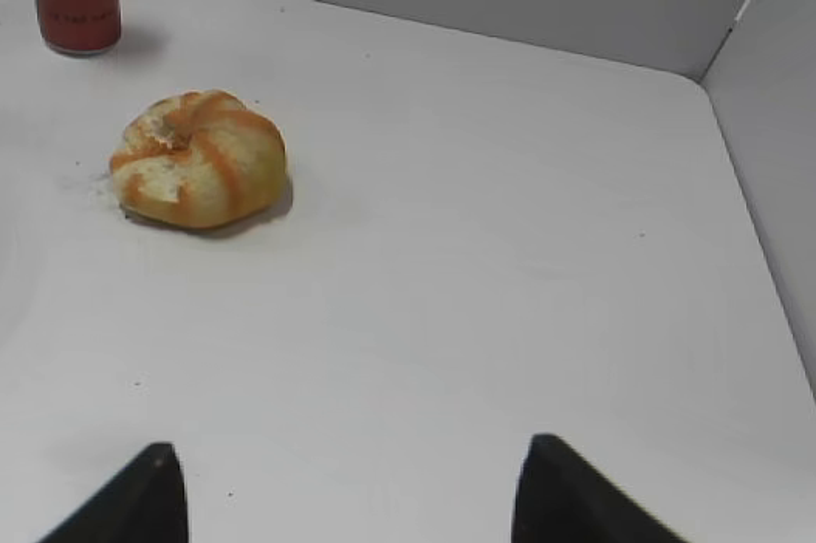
What's the minimum gripper opening that fits around the orange-and-white bun at x=198, y=158? (in centimeters) Number only. 10.3
